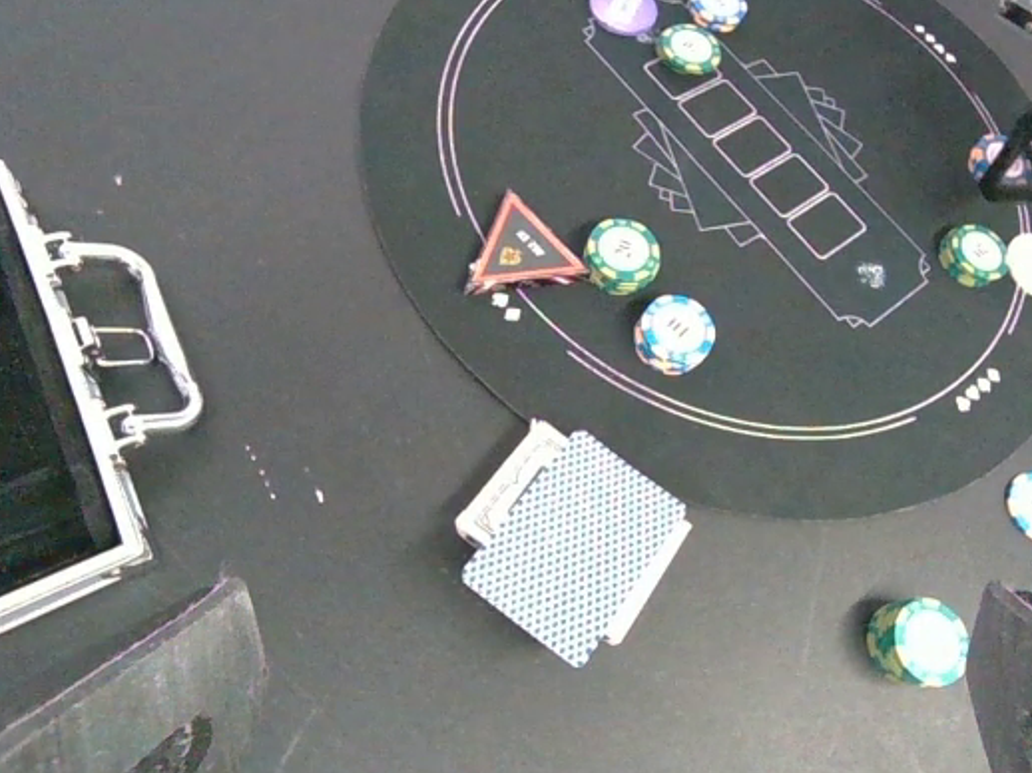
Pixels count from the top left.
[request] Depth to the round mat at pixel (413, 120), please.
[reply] Roughly 459mm.
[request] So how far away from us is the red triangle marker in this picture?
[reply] Roughly 427mm.
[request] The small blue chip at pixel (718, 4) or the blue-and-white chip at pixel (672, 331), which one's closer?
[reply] The blue-and-white chip.
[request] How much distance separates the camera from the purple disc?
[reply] Roughly 530mm.
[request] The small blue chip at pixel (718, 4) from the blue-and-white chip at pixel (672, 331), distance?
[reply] Roughly 268mm.
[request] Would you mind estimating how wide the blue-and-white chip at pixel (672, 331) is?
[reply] Roughly 41mm.
